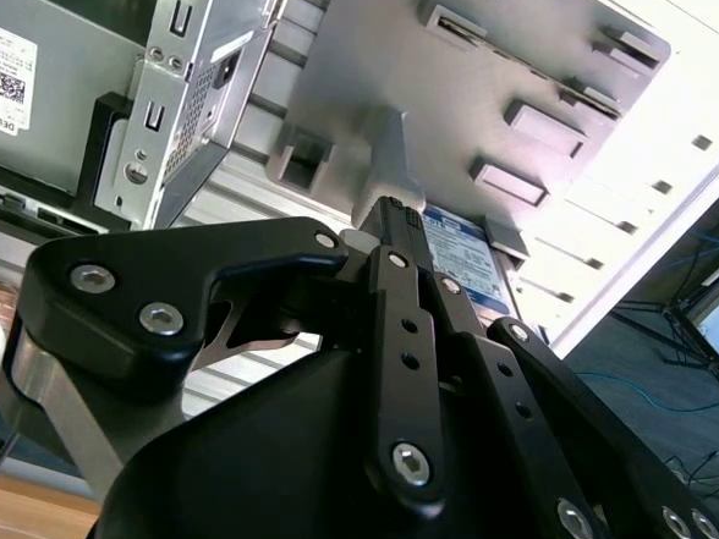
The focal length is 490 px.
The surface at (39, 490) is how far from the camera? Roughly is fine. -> 0.82 m
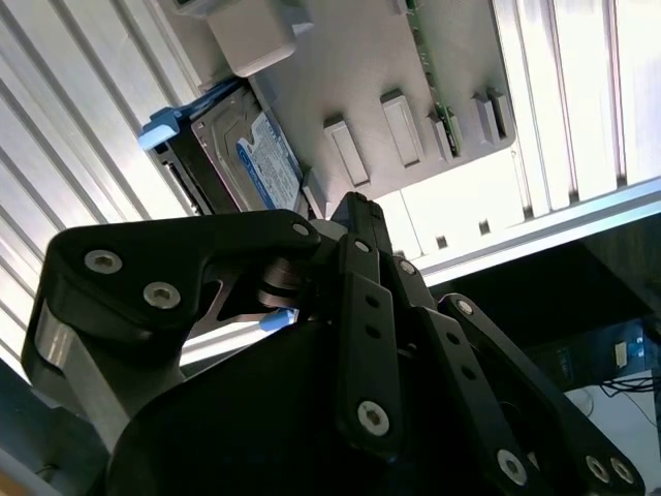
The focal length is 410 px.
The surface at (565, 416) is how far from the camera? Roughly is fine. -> 0.09 m
